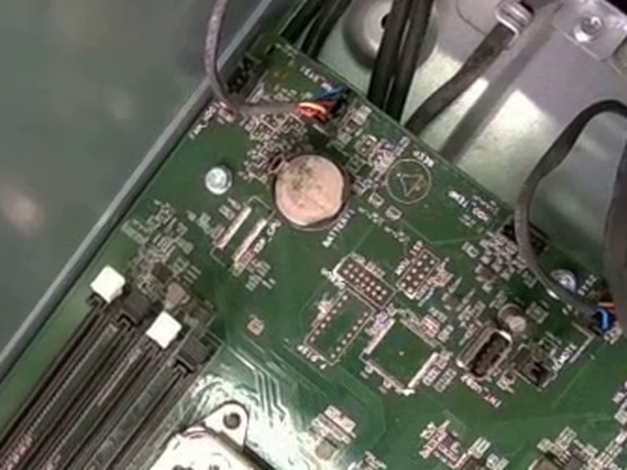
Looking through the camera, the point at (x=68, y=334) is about 8.7 in away.
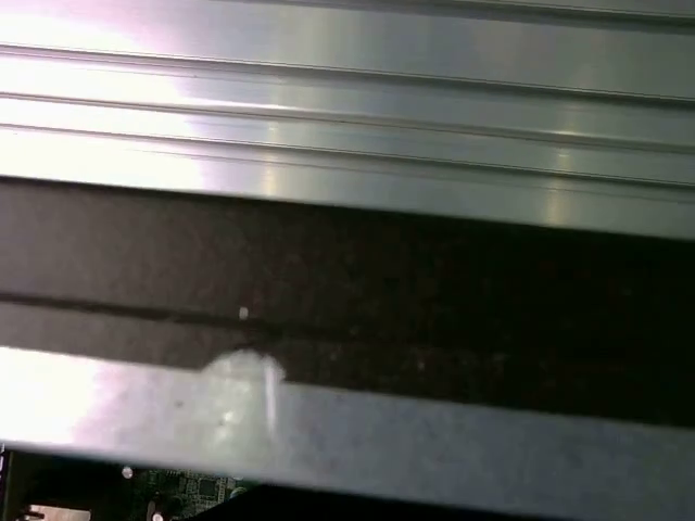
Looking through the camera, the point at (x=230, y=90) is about 7.8 in away.
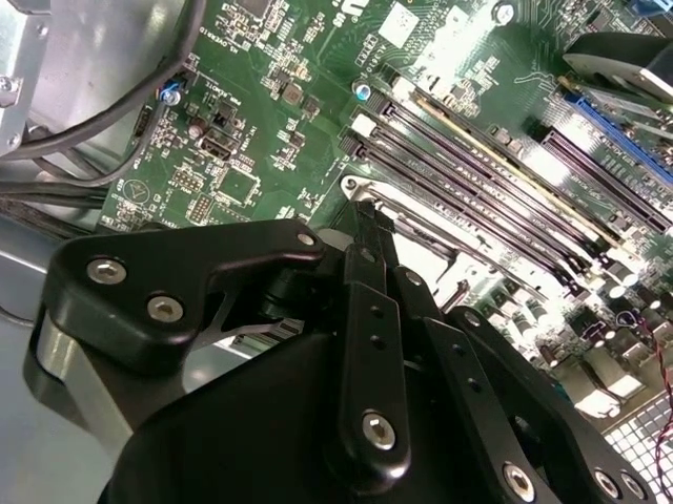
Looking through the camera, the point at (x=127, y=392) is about 2.6 in away.
